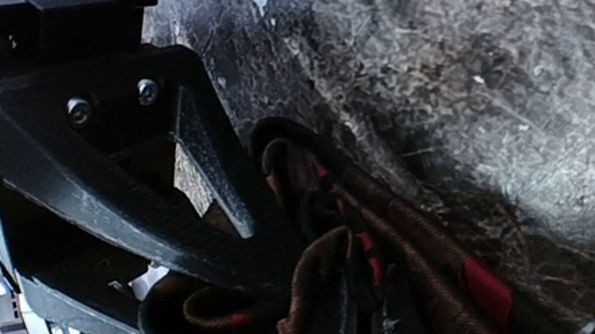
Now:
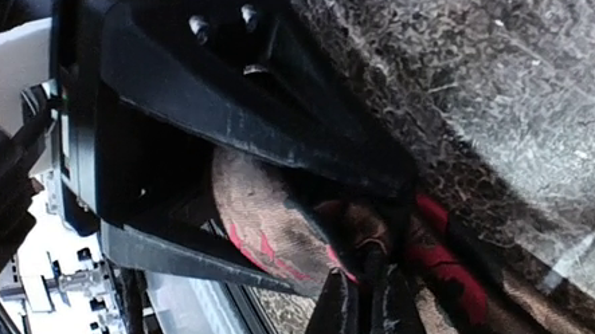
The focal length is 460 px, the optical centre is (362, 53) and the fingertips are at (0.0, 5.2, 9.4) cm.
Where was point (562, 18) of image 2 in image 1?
[553, 74]
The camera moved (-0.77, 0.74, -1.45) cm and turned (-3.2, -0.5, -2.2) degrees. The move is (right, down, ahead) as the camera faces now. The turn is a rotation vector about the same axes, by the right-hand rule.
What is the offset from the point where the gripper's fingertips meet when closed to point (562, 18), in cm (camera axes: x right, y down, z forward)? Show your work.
Match in image 1: (553, 74)
Lens distortion: too large to triangulate
Estimated depth ≈ 8.1 cm
Right of the camera ≈ 3.7 cm
Down from the camera ≈ -0.7 cm
Offset = (right, down, depth) − fingertips = (3.7, -0.7, 8.1) − (0.0, 5.2, 9.4) = (3.7, -5.9, -1.3) cm
Between the fingers? no
